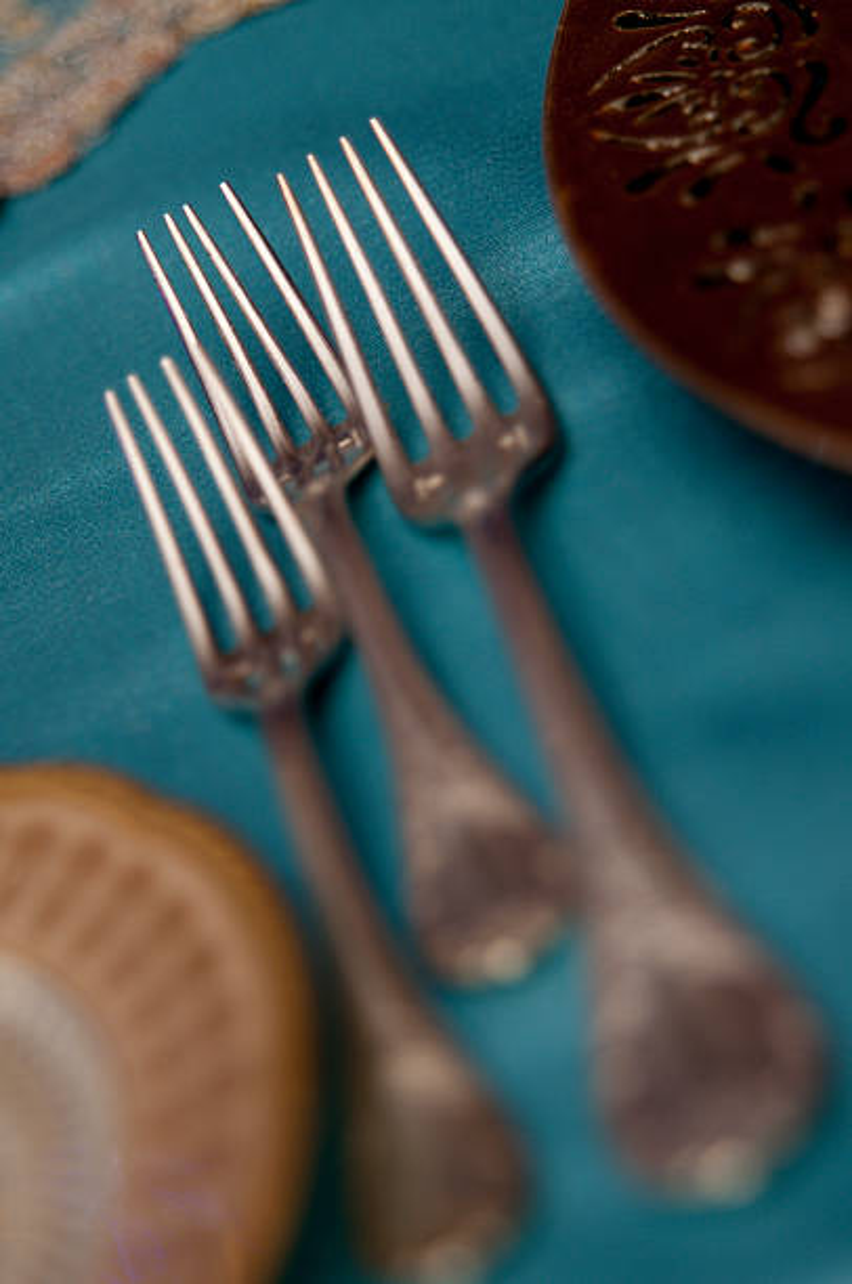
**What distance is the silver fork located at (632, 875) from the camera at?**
Roughly 34.7 centimetres

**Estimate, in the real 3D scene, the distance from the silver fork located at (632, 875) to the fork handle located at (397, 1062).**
Roughly 4.9 centimetres

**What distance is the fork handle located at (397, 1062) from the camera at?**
Roughly 34.3 centimetres

